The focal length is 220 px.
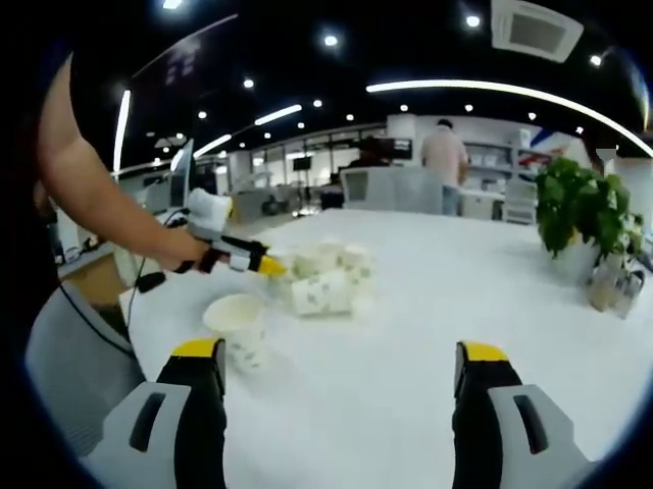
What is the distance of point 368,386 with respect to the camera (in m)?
0.20

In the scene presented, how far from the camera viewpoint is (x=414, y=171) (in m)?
1.05

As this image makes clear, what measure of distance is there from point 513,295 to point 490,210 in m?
2.50

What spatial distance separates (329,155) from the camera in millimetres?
5473

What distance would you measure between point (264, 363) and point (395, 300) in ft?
0.78

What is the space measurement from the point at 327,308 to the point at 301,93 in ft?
14.72

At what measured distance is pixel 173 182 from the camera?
64.6 cm

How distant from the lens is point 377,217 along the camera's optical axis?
1.02 metres

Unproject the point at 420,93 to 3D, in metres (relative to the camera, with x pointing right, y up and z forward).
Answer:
(1.850, 3.403, 3.578)

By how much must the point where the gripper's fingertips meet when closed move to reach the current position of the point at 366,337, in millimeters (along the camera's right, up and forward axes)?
(30, -67, 148)

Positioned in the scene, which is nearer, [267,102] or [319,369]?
[319,369]

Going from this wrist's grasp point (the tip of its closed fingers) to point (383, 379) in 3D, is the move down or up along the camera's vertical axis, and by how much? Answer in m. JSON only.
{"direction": "down", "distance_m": 0.091}

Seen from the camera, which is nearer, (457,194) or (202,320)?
(202,320)

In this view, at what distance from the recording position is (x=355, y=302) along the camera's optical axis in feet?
1.20

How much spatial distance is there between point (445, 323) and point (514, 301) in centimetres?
16.9

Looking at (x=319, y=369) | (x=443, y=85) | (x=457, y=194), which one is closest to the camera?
(x=319, y=369)

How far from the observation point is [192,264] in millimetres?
299

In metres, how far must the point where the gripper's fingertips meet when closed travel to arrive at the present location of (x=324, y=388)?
0.12

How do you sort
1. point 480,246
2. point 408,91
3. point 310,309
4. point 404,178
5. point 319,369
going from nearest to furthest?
point 319,369
point 310,309
point 480,246
point 404,178
point 408,91

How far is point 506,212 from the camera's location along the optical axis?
2.01 metres

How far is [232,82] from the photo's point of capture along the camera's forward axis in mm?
2486

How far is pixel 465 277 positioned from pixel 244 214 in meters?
5.35

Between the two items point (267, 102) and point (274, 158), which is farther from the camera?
point (274, 158)

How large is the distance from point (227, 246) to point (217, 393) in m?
0.28

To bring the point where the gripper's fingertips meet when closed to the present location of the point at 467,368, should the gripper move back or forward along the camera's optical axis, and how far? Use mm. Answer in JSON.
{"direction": "back", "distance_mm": 57}

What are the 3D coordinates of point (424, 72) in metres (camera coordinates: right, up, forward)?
(1.484, 2.947, 2.502)

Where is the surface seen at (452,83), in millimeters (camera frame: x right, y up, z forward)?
(1813, 2586, 2265)
